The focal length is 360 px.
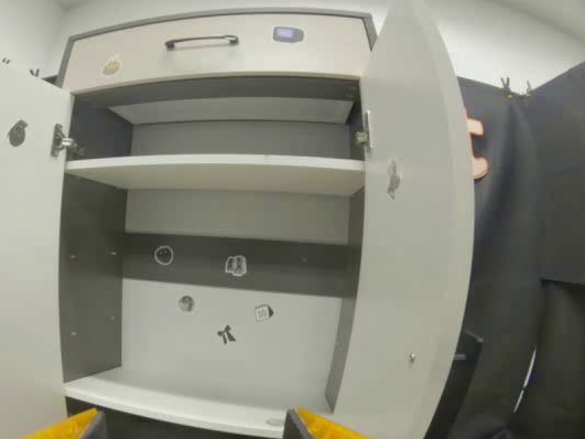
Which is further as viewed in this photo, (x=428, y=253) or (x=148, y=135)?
(x=148, y=135)

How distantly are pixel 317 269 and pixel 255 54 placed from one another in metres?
0.52

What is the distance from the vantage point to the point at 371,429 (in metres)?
0.28

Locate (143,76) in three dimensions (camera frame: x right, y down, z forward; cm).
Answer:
(-21.6, -27.2, 49.4)

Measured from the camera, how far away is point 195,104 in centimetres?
65.0

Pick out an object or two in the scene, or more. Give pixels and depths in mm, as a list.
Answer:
- cabinet (215, 52): 501 mm

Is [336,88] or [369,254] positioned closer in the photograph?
[369,254]

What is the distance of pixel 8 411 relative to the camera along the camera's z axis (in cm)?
32.3

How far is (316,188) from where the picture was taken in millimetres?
673

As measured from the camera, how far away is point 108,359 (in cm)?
68.5

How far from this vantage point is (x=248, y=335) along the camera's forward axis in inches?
30.30

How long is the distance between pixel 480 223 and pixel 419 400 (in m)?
0.95

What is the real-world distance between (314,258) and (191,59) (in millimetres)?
527

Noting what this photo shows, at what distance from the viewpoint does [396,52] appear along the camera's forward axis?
1.000 ft

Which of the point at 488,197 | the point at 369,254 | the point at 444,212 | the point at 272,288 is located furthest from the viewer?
the point at 488,197

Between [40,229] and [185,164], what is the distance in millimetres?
254

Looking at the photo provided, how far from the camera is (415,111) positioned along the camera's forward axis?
0.913ft

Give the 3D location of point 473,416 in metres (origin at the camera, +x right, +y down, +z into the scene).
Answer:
(0.668, 0.671, 0.908)
